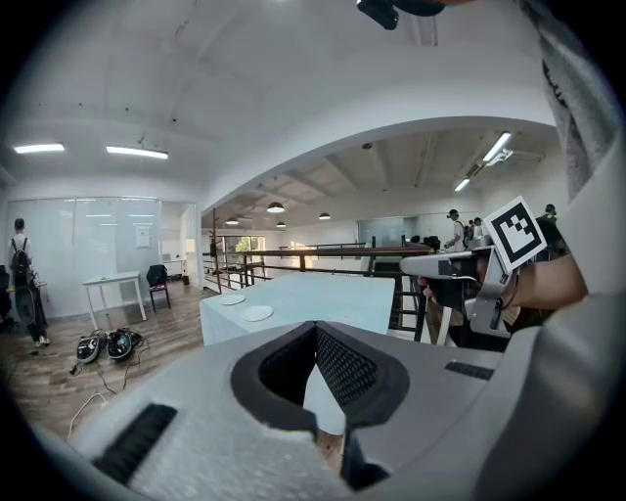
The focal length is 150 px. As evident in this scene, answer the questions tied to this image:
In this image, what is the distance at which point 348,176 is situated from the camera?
17.200ft

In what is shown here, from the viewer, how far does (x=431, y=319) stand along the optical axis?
5.224 feet

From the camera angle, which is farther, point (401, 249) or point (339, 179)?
point (339, 179)

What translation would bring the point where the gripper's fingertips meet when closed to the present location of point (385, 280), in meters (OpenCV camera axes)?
(0.563, 0.191, 0.959)

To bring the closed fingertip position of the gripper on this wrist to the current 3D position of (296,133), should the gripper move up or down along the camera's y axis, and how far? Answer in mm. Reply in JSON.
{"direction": "up", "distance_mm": 1539}

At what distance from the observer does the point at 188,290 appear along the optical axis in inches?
127.97

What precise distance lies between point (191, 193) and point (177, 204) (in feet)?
1.489

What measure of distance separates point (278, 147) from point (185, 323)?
2.898m

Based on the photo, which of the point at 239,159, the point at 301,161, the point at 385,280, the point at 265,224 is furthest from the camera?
the point at 265,224

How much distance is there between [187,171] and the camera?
2892 mm

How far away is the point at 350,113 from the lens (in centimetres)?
122.6

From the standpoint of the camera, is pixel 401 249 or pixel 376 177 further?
pixel 376 177

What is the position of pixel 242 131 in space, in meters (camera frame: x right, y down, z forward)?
(-1.402, -2.345, 2.320)

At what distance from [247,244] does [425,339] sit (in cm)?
656.5

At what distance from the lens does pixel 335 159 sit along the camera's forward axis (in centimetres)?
417.8

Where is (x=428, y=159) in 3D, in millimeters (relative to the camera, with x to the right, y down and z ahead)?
(3258, -2527, 3116)

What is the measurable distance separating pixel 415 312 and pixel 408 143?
4078mm

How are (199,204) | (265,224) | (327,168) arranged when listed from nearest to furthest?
(199,204), (327,168), (265,224)

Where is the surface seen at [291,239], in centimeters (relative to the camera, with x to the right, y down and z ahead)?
(-101.6, -48.7, 724.8)

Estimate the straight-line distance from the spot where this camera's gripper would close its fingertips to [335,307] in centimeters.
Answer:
62.4

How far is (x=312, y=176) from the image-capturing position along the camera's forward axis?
5397 millimetres

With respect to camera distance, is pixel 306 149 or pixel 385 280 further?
pixel 306 149

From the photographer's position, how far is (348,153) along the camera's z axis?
3849 millimetres

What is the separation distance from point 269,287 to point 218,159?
3642 millimetres

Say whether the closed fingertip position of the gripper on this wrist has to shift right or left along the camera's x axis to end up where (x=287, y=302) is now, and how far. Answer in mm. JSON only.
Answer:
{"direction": "left", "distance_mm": 147}

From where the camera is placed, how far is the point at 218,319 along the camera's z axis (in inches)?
25.72

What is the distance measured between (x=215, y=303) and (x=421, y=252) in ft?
5.004
